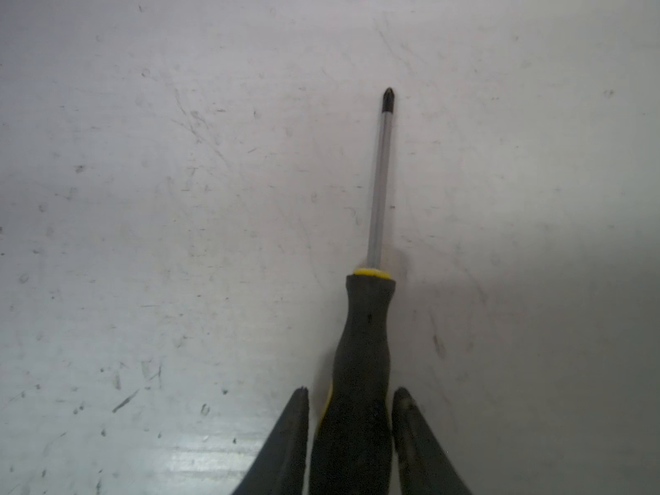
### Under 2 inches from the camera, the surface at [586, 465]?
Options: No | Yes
No

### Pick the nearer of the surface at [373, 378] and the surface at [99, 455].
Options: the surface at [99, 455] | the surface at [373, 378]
the surface at [373, 378]

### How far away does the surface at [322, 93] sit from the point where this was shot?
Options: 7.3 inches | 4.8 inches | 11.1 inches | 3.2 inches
4.8 inches

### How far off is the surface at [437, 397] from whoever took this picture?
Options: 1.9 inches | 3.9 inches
3.9 inches

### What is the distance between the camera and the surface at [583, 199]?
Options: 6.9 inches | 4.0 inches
4.0 inches

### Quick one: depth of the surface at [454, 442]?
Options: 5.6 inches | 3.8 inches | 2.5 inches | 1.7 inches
3.8 inches

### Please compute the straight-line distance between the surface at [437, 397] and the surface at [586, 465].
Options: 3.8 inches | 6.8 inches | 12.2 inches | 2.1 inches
2.1 inches

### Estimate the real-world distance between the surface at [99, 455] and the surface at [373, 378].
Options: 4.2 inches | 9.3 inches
4.2 inches

